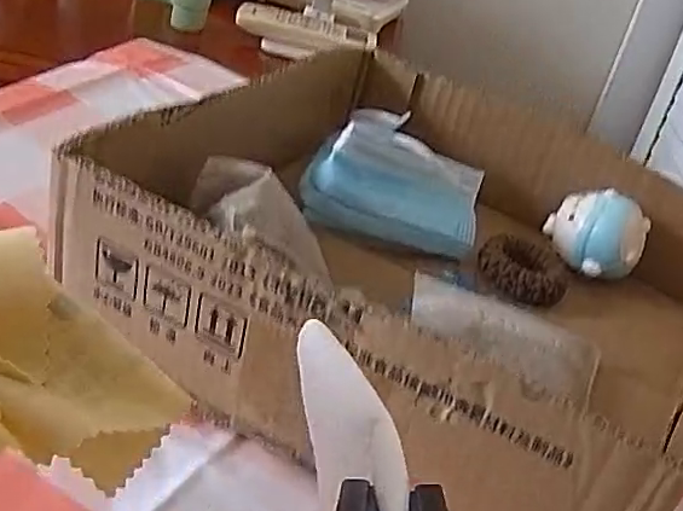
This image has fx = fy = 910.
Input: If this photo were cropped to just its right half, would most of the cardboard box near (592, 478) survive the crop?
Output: Yes.
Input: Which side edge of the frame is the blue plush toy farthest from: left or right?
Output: Left.
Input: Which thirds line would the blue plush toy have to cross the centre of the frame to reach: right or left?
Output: Left.
